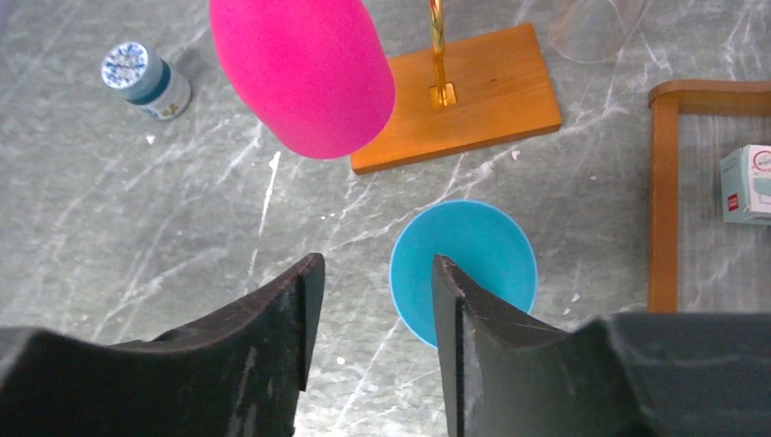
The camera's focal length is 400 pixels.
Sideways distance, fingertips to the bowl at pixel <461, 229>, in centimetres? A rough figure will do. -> Something like 5 cm right.
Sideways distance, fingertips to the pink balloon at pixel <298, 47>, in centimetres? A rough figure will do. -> Something like 3 cm left.
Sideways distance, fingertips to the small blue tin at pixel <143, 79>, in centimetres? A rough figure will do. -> Something like 27 cm left.
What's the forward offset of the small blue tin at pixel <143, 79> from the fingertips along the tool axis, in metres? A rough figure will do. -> About 0.31 m, forward only.
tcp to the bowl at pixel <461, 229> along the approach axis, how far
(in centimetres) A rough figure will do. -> Something like 6 cm.
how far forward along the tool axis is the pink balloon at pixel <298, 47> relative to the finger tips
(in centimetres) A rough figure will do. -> I'd say 7 cm.
